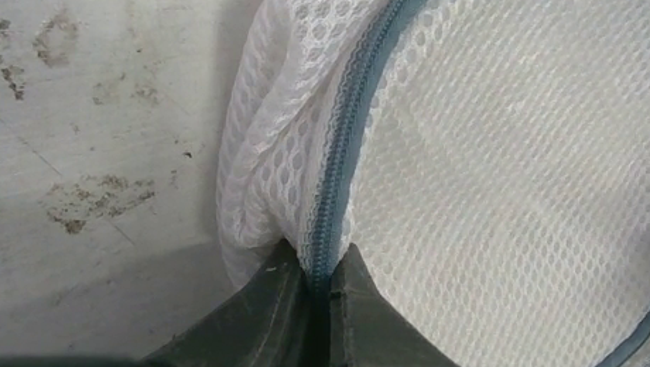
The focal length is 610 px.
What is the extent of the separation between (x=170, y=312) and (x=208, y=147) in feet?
0.128

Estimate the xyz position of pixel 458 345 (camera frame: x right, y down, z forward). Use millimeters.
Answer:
(41, 49, 184)

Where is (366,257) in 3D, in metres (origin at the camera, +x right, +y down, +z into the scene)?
(0.011, 0.019, 0.157)

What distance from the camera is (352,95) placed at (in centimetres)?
11.8

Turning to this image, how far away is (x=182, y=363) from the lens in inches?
3.00

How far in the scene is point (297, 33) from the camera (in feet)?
0.396

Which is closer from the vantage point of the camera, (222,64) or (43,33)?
(43,33)

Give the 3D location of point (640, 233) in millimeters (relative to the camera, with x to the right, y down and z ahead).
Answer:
(107, 17, 203)

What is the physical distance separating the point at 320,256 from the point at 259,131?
0.093ft

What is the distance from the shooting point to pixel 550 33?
158mm

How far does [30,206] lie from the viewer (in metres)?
0.117

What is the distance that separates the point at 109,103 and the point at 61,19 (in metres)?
0.018

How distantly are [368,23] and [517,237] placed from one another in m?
0.095

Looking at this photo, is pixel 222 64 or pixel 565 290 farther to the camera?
pixel 565 290

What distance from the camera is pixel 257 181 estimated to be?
0.422 ft

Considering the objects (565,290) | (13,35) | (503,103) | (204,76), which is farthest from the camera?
(565,290)

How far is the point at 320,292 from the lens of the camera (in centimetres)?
12.1

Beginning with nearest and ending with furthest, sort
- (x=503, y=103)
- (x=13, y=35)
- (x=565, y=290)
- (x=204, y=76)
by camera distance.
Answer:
(x=13, y=35) < (x=204, y=76) < (x=503, y=103) < (x=565, y=290)

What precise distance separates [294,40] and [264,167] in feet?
0.087

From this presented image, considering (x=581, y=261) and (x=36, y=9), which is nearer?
(x=36, y=9)

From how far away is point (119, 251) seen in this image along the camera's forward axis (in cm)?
13.1

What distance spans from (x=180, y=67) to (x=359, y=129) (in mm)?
42

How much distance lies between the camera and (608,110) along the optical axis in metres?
0.182
